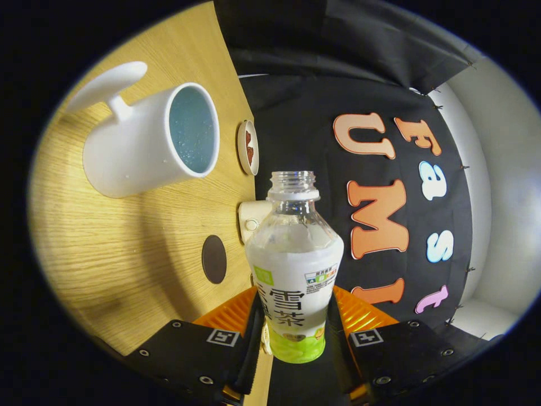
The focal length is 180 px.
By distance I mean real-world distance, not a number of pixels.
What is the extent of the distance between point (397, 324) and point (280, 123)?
85.6 centimetres

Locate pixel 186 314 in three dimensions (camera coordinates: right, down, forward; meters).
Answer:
(-0.112, 0.156, 0.173)

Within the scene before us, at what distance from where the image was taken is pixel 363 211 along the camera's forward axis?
657 millimetres

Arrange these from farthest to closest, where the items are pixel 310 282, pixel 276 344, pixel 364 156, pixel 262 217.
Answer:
pixel 364 156
pixel 262 217
pixel 276 344
pixel 310 282

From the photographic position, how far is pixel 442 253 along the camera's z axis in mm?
608

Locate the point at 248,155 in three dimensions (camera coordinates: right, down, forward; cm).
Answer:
(-7.2, -17.1, 56.9)

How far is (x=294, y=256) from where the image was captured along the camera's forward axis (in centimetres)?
8.3

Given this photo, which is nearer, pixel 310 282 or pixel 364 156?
pixel 310 282

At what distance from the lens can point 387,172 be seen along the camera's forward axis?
685mm

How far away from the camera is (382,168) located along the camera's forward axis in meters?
0.689

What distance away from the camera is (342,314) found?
8.4 cm

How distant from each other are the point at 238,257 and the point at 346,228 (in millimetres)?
445

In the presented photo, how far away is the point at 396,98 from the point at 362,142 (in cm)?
56.0

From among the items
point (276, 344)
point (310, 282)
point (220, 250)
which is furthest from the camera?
point (220, 250)

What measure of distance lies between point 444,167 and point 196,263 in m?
1.242

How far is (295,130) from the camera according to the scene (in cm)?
75.1

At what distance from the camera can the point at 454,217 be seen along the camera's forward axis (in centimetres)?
63.6

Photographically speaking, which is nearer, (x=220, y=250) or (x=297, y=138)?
(x=220, y=250)

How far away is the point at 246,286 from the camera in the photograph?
1.340 feet

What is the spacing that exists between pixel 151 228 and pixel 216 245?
16.5cm

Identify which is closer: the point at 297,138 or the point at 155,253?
the point at 155,253

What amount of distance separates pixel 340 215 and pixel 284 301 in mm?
633

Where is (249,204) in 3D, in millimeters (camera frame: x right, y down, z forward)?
(-51, 4, 455)
